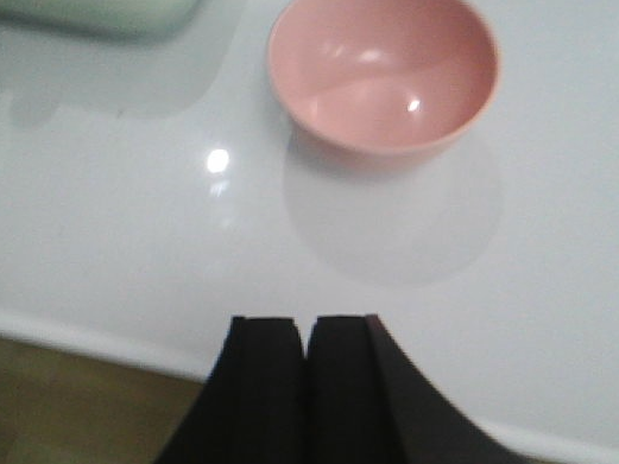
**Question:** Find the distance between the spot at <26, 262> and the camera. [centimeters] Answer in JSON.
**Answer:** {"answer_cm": 33.8}

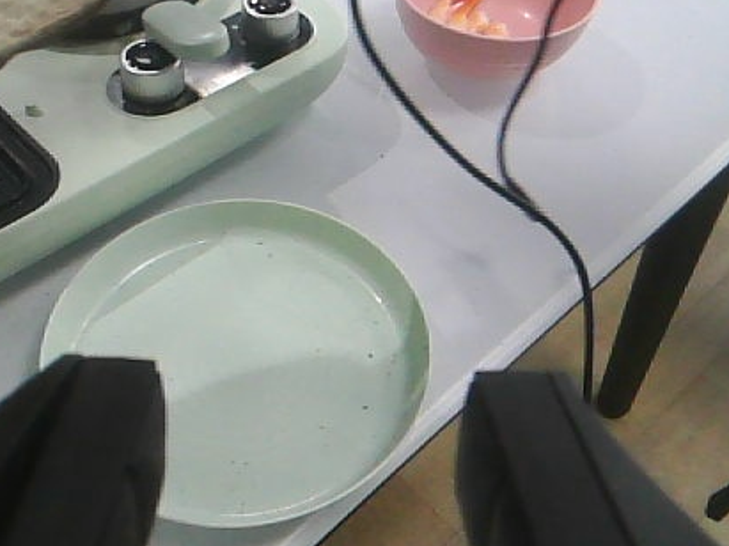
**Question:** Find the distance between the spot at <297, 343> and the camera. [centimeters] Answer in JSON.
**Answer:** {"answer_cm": 44.1}

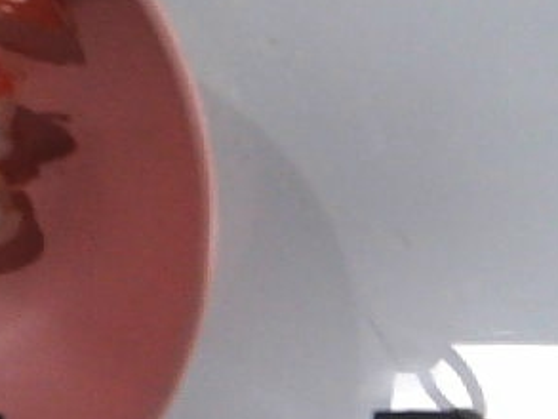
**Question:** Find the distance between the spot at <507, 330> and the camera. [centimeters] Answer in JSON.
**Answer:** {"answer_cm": 22.9}

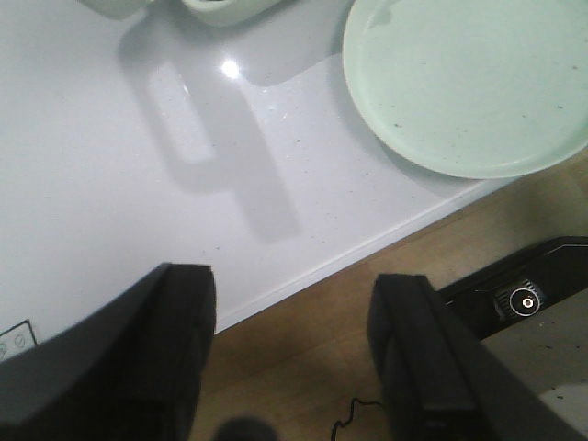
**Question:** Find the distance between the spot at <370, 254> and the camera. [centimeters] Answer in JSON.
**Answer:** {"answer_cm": 32.6}

